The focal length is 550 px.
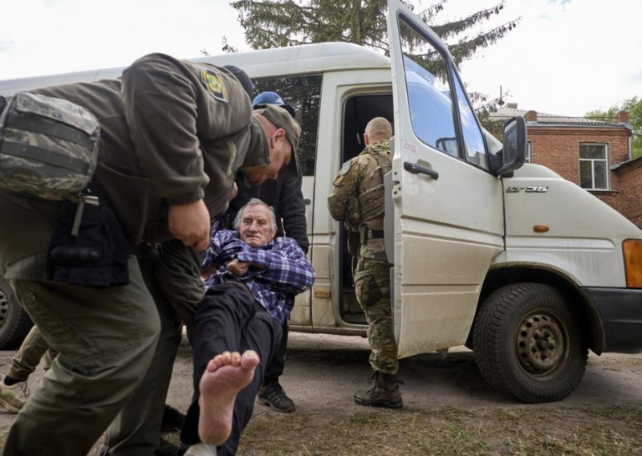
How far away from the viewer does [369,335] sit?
3.55 meters

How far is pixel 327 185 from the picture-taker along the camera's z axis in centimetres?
427

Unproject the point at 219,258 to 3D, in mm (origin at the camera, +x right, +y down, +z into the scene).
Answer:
(-518, 158, 2799)

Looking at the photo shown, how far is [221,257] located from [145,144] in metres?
1.25

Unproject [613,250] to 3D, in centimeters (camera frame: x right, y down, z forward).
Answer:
(200, 15, 375)

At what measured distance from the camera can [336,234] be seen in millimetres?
4199

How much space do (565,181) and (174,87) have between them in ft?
10.2

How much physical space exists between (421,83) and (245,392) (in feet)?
8.06

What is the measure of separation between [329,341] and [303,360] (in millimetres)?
1388

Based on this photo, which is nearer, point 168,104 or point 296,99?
point 168,104

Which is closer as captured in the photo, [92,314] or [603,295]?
[92,314]

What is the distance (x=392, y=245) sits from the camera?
3.30 meters

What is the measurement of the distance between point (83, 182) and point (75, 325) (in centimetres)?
44

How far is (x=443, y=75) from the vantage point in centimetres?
402

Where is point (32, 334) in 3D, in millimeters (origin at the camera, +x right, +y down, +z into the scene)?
(-1624, 599, 3086)

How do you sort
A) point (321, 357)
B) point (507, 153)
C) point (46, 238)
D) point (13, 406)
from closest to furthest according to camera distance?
point (46, 238), point (13, 406), point (507, 153), point (321, 357)

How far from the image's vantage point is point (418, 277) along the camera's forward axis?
3.24m

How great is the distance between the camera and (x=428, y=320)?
11.0 feet

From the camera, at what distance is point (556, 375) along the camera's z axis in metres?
3.76

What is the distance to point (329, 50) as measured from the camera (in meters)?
4.43

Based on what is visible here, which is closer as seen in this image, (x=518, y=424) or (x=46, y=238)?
(x=46, y=238)

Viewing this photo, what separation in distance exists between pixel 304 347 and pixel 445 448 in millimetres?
3444

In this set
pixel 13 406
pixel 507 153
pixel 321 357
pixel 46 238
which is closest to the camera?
pixel 46 238
